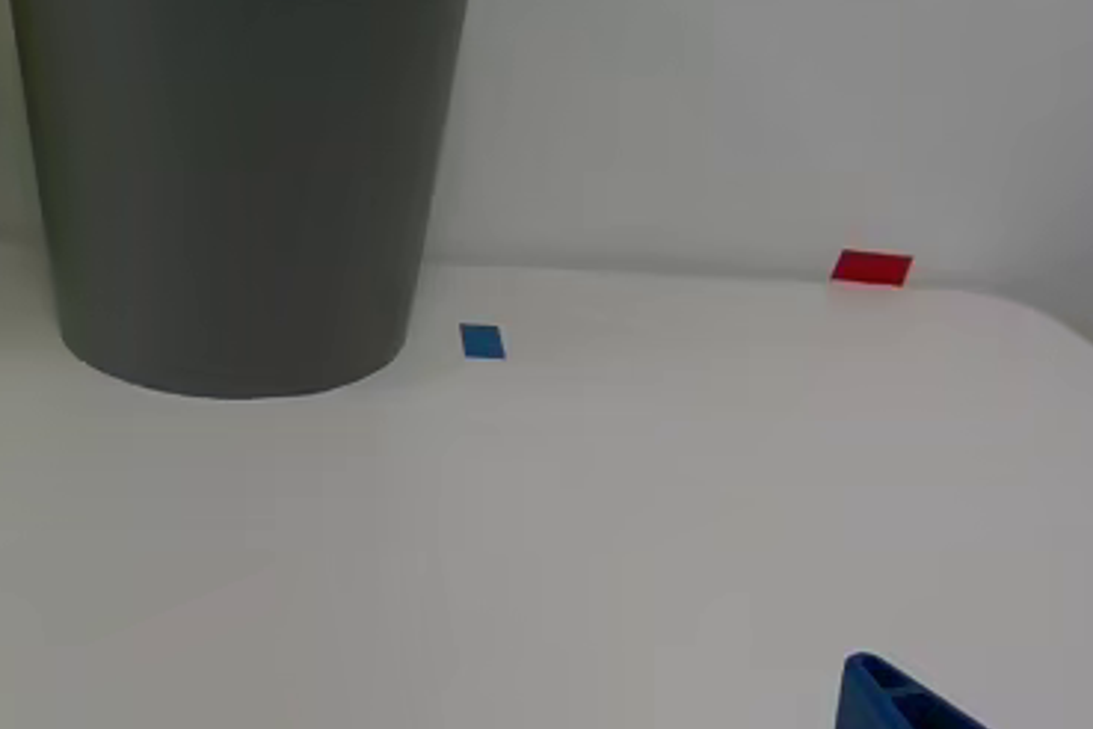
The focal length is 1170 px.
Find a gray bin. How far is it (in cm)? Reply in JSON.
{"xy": [238, 60], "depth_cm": 40.2}
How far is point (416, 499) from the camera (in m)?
0.41
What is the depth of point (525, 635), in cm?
34.9
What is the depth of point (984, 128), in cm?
64.0
